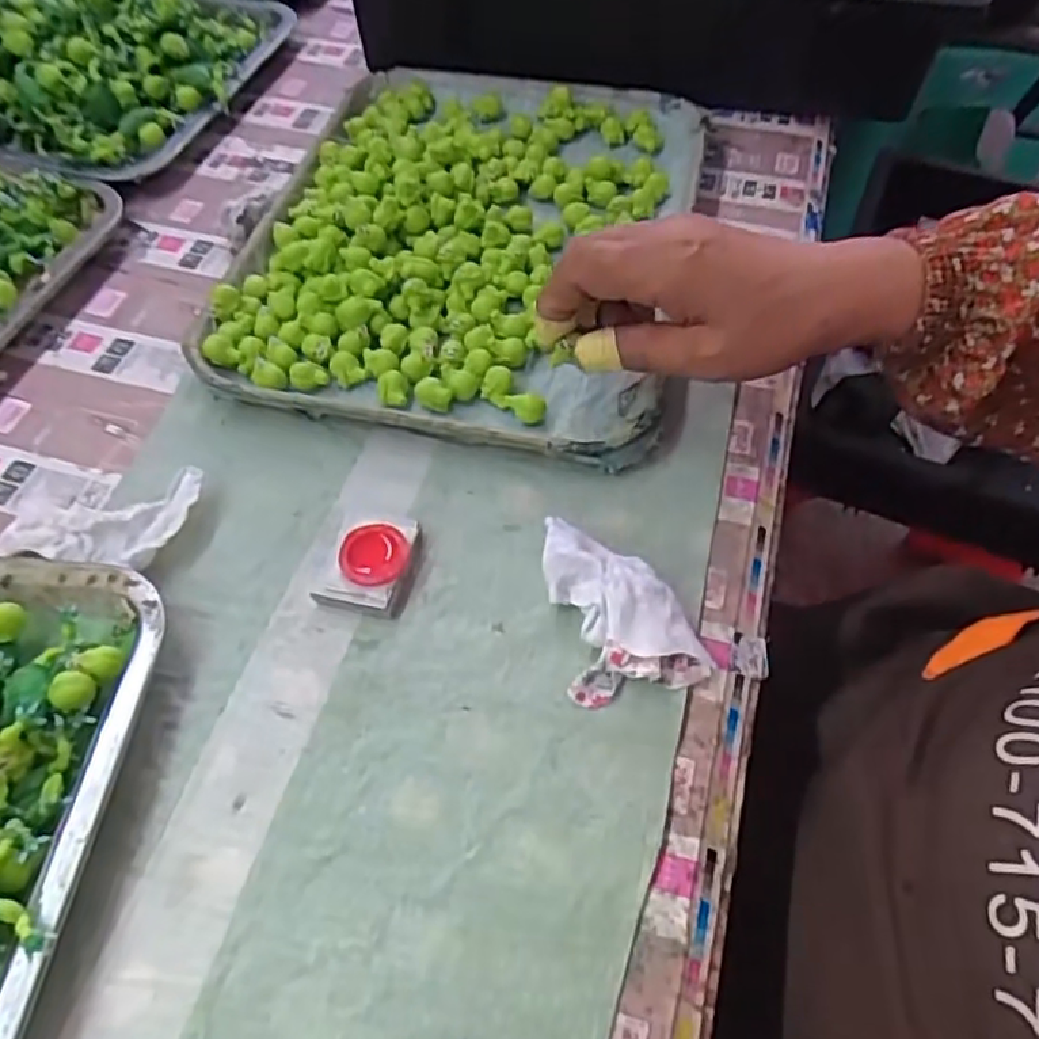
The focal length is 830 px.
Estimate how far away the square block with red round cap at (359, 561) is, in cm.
38.8
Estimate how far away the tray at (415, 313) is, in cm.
53.2
